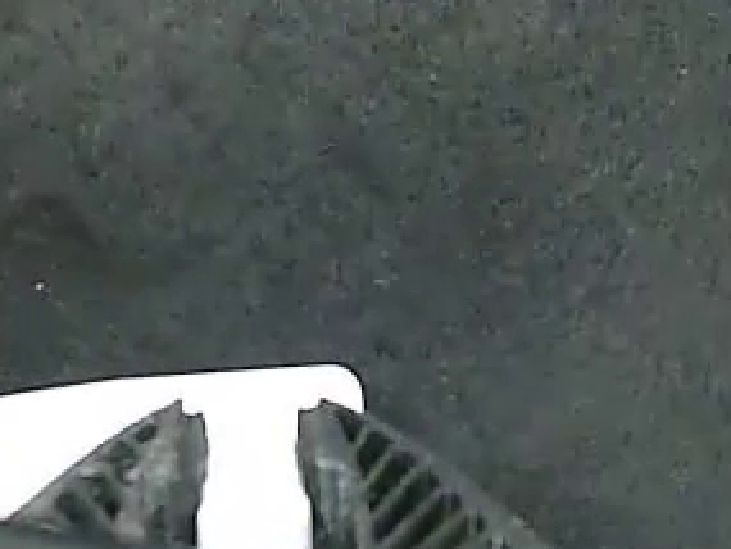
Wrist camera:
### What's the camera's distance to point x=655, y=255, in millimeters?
In camera coordinates, point x=655, y=255 has a depth of 179 mm.

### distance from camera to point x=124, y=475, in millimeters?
Point x=124, y=475 lies at roughly 118 mm from the camera.

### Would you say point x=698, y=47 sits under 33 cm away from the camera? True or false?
True

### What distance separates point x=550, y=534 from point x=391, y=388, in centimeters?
From point x=550, y=534 to point x=391, y=388 it is 3.1 cm.

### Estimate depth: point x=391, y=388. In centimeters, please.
Point x=391, y=388 has a depth from the camera of 16.9 cm.

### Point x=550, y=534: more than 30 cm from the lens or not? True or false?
False

